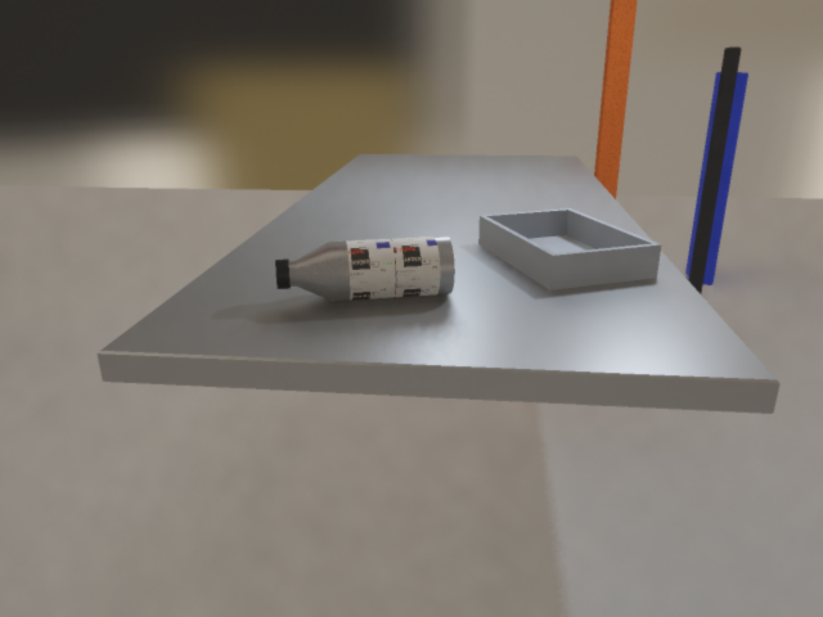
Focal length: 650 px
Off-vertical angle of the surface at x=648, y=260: 0°
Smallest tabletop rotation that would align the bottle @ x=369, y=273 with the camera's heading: 81°
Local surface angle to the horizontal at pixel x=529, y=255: 90°
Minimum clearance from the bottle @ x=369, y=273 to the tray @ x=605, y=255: 102 mm
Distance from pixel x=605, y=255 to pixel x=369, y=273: 259 mm
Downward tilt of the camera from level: 21°
